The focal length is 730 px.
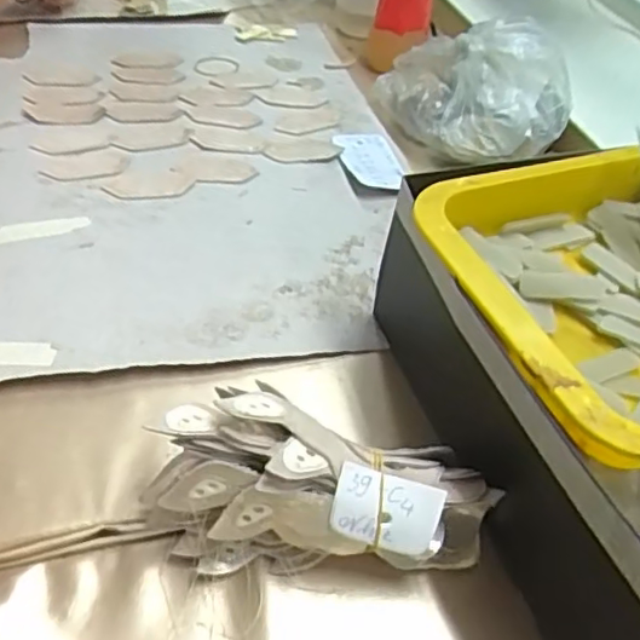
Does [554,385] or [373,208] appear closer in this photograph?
[554,385]

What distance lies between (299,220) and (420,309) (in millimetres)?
161

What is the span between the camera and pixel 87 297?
0.480m

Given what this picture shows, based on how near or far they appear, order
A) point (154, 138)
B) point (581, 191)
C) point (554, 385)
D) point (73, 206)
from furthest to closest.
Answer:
1. point (154, 138)
2. point (73, 206)
3. point (581, 191)
4. point (554, 385)

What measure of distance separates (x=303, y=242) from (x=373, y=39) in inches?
12.61

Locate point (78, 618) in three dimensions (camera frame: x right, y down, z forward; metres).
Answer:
(-0.116, 0.143, 0.354)

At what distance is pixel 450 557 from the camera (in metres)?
0.386

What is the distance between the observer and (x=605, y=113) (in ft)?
2.584

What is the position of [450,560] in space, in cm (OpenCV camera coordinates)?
(6.8, 12.6, 38.5)

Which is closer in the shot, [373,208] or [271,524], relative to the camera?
[271,524]

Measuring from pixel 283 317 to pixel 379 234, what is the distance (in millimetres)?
119

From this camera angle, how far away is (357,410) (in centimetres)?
44.7

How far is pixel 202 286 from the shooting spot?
507 mm

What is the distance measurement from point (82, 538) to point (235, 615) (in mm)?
87

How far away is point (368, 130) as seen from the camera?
67.0 centimetres

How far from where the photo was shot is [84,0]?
31.12 inches

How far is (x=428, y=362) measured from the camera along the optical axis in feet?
1.512

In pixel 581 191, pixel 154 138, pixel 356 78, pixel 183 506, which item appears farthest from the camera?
pixel 356 78

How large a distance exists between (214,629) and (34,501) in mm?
115

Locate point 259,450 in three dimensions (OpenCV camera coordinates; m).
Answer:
(-0.029, 0.063, 0.357)

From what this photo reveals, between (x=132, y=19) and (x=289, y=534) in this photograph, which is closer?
(x=289, y=534)

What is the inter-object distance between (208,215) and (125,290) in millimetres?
107

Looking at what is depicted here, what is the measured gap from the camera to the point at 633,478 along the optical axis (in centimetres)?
37.4
